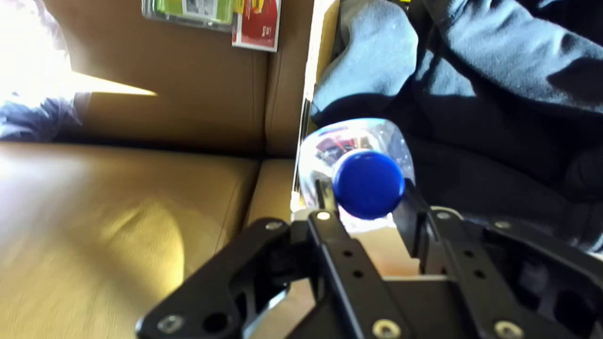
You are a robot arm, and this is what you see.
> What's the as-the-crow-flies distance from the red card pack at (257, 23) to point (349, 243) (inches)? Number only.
18.1
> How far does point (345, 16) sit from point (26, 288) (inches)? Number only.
12.9
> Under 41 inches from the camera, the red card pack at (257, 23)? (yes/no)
yes
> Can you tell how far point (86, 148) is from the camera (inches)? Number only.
19.3
